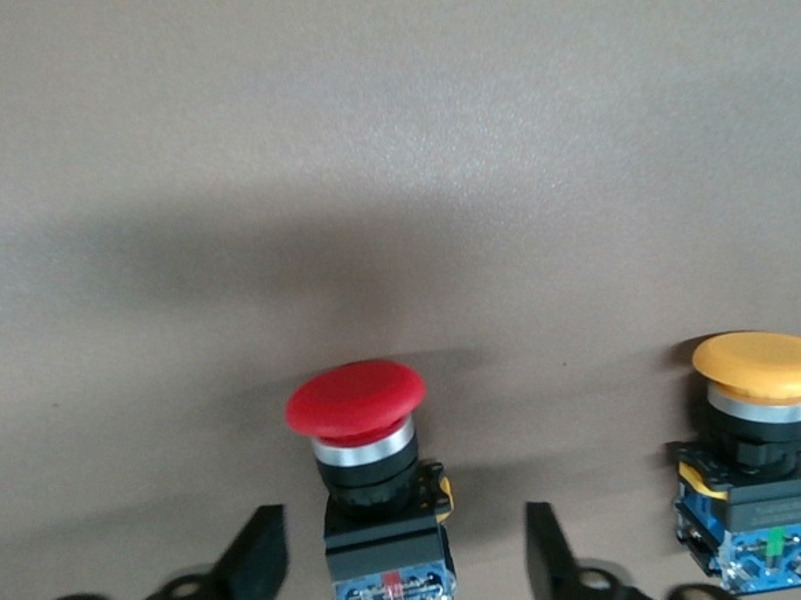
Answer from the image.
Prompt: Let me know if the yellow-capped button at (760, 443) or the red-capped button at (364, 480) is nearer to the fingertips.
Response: The red-capped button

